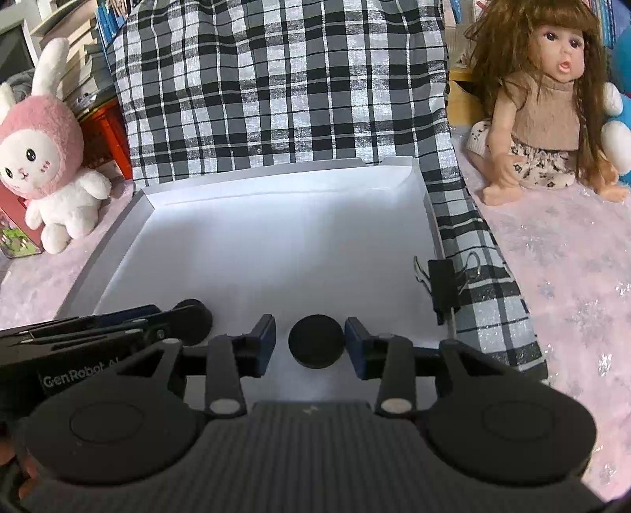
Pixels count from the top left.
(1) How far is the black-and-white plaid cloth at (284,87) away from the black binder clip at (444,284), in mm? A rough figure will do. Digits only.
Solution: 251
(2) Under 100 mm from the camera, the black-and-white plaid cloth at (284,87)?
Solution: no
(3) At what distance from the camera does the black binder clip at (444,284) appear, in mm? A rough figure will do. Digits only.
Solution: 151
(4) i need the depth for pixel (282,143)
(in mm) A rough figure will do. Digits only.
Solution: 298
